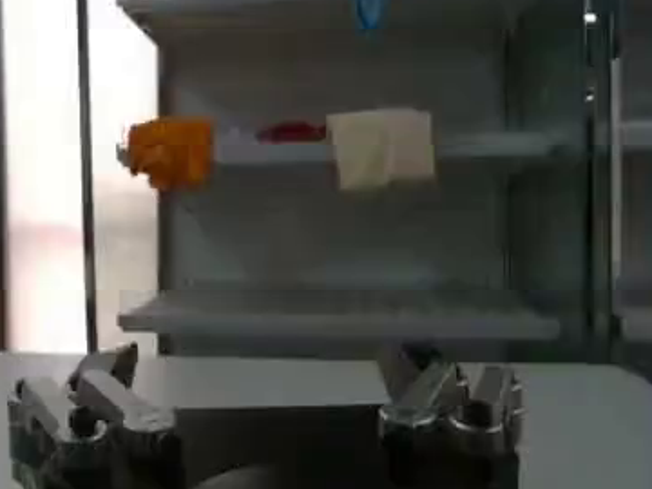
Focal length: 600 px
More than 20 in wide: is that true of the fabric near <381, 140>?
No.
